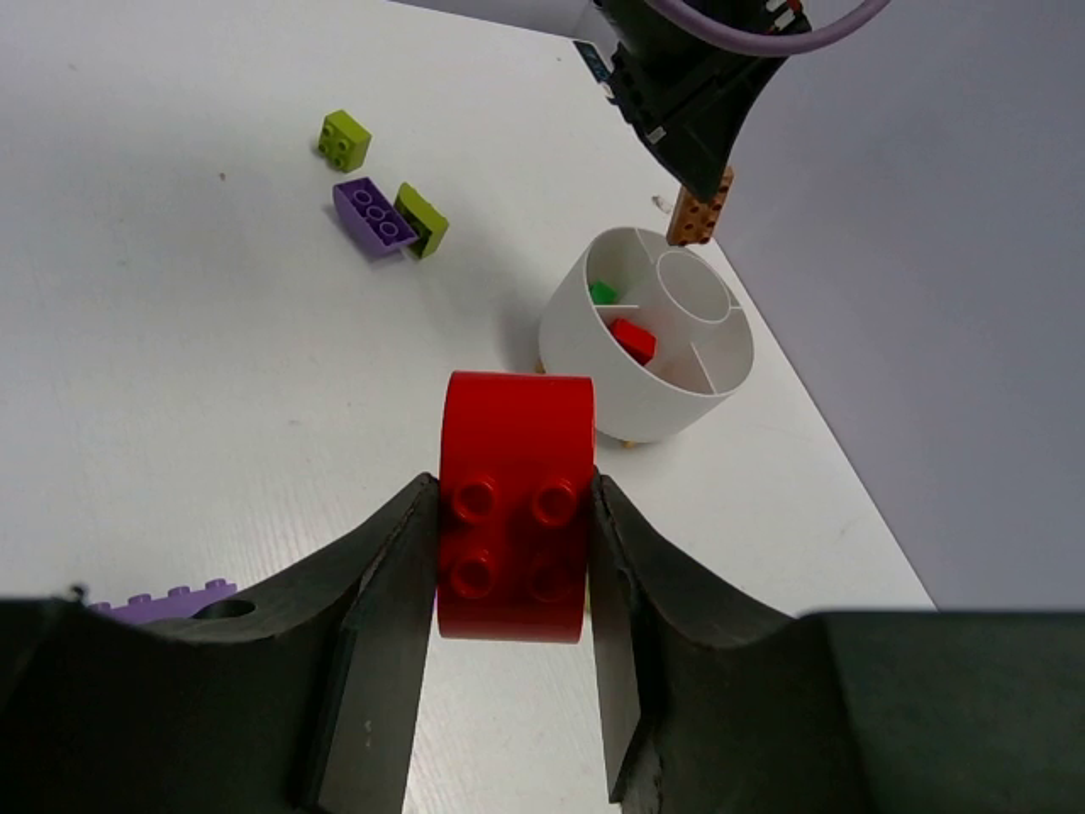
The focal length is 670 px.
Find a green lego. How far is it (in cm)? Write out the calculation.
Location: (344, 139)
Endpoints: (327, 159), (358, 124)
Apparent size = sqrt((358 - 327)**2 + (159 - 124)**2) = 47 px
Real size ~ 3.8 cm
Depth = focal length * real size / apparent size = 670 * 3.8 / 47 = 54.2 cm
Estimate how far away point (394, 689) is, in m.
0.103
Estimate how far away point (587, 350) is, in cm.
44.5
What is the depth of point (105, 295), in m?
0.388
